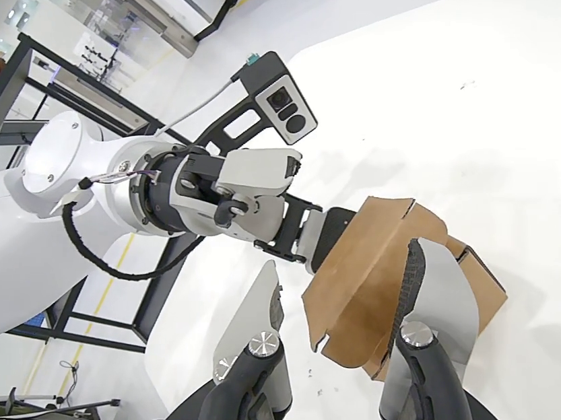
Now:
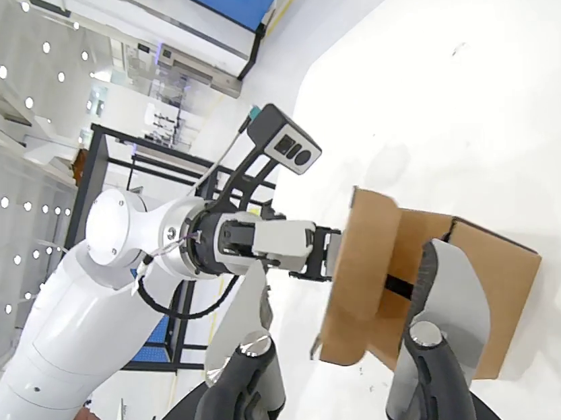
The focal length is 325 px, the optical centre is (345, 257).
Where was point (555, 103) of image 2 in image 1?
[554, 164]
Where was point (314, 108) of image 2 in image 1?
hidden
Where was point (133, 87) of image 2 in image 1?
[68, 9]
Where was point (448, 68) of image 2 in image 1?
[455, 102]
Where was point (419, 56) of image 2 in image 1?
[428, 82]
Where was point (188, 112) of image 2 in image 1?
[126, 56]
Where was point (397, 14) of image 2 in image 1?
[410, 34]
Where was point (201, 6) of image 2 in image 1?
out of view
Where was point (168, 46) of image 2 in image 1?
out of view
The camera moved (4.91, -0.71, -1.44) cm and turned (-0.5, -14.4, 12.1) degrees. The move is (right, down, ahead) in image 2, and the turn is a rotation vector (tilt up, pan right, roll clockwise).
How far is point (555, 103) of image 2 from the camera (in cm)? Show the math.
Same point in image 1: (554, 164)
Lens distortion: too large to triangulate
Depth: about 19.4 cm
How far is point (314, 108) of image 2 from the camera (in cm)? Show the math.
Same point in image 1: hidden, so can't triangulate
Depth: about 51.6 cm
